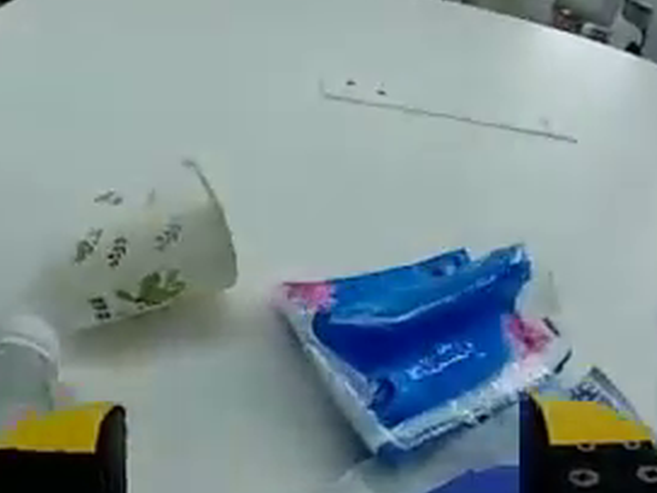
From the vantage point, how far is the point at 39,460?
0.270ft

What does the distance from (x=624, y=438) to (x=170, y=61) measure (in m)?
0.49

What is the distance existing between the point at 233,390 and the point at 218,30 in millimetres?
478

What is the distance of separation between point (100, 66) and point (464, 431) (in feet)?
1.45

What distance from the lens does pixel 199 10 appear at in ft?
2.02

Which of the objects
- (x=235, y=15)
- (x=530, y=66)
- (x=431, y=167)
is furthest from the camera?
(x=530, y=66)

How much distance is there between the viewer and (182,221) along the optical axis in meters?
0.21

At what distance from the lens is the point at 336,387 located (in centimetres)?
19.9

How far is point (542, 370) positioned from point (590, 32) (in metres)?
2.76

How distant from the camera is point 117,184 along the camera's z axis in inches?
12.28

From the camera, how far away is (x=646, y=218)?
16.16 inches

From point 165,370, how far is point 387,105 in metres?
0.35

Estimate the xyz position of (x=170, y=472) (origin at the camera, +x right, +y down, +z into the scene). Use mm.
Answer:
(-62, 92, 184)

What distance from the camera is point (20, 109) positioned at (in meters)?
0.35

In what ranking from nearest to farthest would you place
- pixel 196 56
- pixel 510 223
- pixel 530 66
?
pixel 510 223
pixel 196 56
pixel 530 66

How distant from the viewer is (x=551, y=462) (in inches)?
3.34

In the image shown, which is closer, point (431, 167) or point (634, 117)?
point (431, 167)

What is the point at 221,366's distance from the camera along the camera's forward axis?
22.9cm

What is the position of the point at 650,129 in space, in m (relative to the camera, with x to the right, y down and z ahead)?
(0.468, -0.155, 0.617)

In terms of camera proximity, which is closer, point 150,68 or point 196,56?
point 150,68

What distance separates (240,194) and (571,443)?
0.893 ft

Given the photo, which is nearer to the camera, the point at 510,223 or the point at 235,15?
the point at 510,223

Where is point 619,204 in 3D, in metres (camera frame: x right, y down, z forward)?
(0.273, -0.033, 0.423)
